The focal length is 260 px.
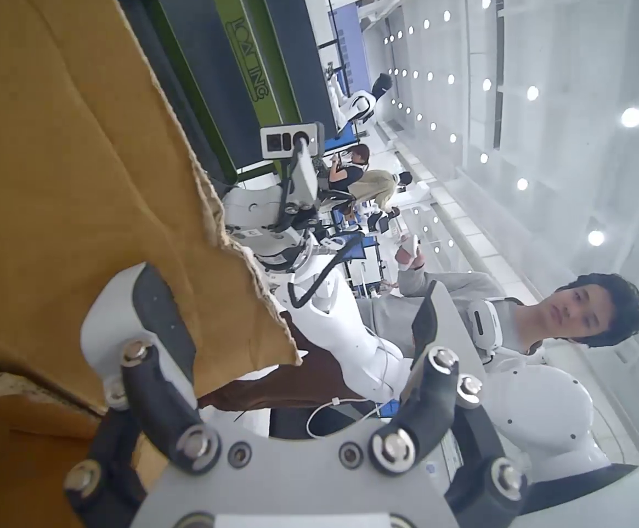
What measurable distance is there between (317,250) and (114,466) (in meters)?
0.264

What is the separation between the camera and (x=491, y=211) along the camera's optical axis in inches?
218.91

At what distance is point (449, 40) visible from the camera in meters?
5.365

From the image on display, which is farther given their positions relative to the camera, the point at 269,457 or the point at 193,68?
the point at 193,68

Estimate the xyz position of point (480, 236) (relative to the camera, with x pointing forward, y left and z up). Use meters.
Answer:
(5.632, -3.335, 0.563)

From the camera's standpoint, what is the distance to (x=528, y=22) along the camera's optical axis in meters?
3.779

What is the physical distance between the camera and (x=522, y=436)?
34.8 cm

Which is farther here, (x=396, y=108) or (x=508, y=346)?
(x=396, y=108)

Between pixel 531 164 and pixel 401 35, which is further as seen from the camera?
pixel 401 35

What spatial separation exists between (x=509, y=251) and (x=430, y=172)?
2847mm

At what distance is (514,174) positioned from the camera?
5028 millimetres

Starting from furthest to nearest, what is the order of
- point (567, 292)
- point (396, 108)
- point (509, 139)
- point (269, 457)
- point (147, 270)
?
point (396, 108)
point (509, 139)
point (567, 292)
point (147, 270)
point (269, 457)

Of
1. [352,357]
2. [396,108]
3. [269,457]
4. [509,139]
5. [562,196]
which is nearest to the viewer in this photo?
[269,457]

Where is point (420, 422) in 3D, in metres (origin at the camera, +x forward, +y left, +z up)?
(0.065, -0.026, -0.040)

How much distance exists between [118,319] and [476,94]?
713.0 centimetres

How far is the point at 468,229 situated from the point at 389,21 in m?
5.447

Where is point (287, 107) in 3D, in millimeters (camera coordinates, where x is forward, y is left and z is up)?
(886, 108, 532)

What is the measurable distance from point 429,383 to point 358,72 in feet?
21.552

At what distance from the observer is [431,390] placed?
7.4 cm

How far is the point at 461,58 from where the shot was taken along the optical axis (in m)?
5.332

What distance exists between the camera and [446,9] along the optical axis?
16.679 ft

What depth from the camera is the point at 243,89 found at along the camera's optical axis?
92.6cm

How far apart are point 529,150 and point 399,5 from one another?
15.640 feet
